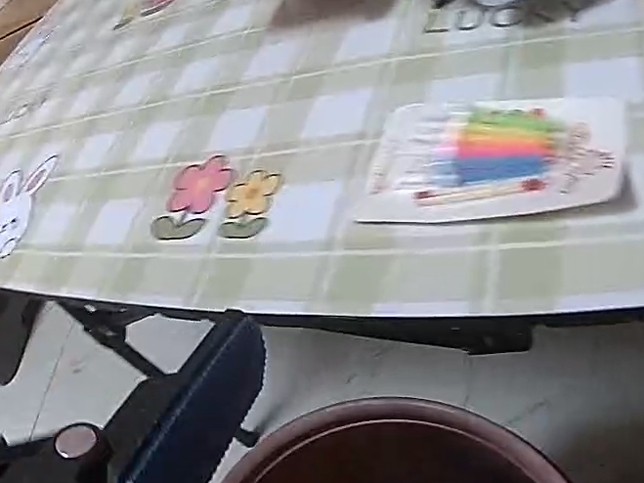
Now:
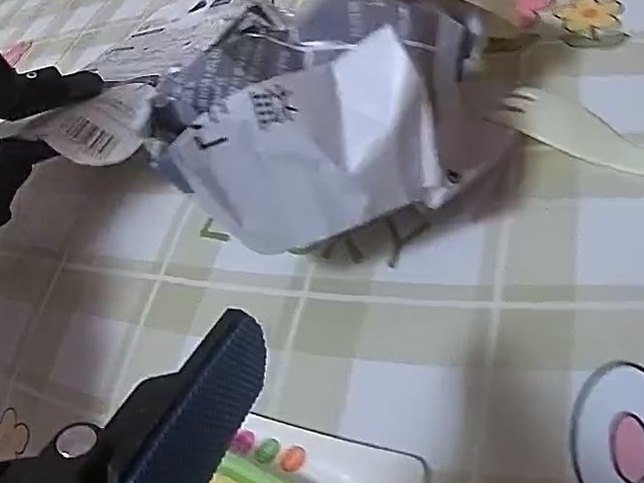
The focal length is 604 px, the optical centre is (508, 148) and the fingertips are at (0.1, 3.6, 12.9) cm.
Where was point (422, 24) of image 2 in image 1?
out of view
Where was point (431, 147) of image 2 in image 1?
out of view
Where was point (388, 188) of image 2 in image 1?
out of view
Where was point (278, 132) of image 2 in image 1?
out of view
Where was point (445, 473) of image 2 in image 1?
[638, 103]
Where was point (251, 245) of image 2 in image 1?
[482, 13]
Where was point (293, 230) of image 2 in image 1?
out of view
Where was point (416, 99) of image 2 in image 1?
out of view
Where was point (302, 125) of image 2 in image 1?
out of view
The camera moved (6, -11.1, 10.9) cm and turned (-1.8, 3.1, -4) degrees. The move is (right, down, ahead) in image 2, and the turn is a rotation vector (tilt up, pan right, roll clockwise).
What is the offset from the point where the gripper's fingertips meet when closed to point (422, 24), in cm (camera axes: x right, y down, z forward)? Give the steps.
Match in image 1: out of view, so can't triangulate
Estimated depth ≈ 19.0 cm
Right of the camera = (x − centre x) × depth / focal length = (422 − 508) × 19.0 / 604 = -2.7 cm
Down from the camera = (y − centre y) × depth / focal length = (24 − 148) × 19.0 / 604 = -3.9 cm
From the fingertips = (right, down, depth) − fingertips = (-2.7, -3.9, 19.0) − (0.1, 3.6, 12.9) = (-2.8, -7.5, 6.1) cm
Is that point where the fingertips would close? no
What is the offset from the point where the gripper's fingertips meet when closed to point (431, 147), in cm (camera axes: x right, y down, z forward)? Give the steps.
Match in image 1: out of view, so can't triangulate
Estimated depth ≈ 17.3 cm
Right of the camera = (x − centre x) × depth / focal length = (431 − 508) × 17.3 / 604 = -2.2 cm
Down from the camera = (y − centre y) × depth / focal length = (147 − 148) × 17.3 / 604 = 0.0 cm
From the fingertips = (right, down, depth) − fingertips = (-2.2, 0.0, 17.3) − (0.1, 3.6, 12.9) = (-2.3, -3.6, 4.4) cm
Is that point where the fingertips would close? no
